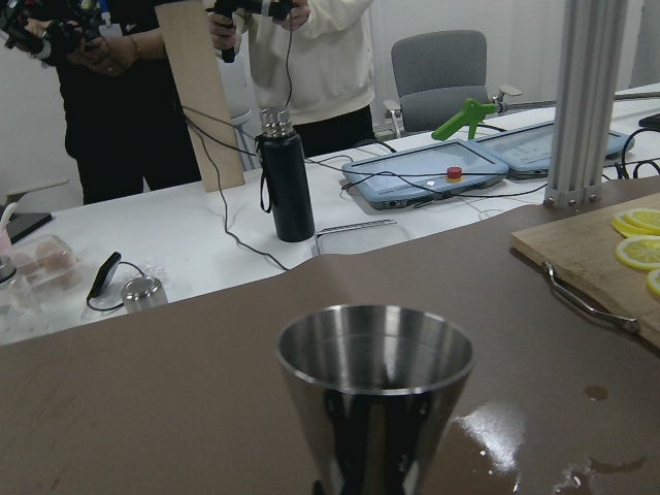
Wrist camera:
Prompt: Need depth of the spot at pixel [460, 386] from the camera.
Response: The spot at pixel [460, 386] has a depth from the camera of 196 mm.

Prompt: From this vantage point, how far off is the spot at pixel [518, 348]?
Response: The camera's distance to the spot at pixel [518, 348] comes out to 415 mm.

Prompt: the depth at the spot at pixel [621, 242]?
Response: The camera sees the spot at pixel [621, 242] at a depth of 499 mm.

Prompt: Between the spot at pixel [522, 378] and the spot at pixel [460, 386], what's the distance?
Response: Between the spot at pixel [522, 378] and the spot at pixel [460, 386], the distance is 220 mm.

